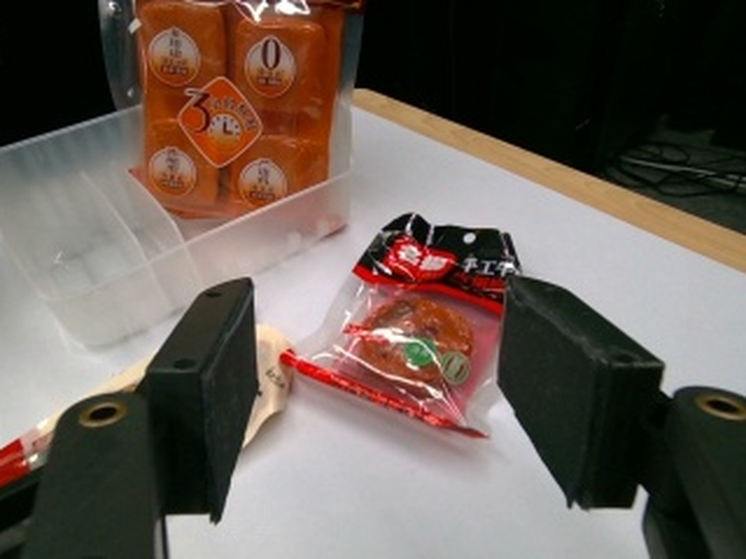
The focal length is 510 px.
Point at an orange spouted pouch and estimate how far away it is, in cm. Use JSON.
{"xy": [276, 371], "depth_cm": 27.7}
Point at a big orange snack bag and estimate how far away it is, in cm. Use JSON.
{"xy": [234, 105], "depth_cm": 35.5}
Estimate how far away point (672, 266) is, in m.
0.331
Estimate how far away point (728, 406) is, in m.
0.065
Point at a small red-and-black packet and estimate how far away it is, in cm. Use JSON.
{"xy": [416, 324], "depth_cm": 27.9}
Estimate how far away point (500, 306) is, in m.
0.288
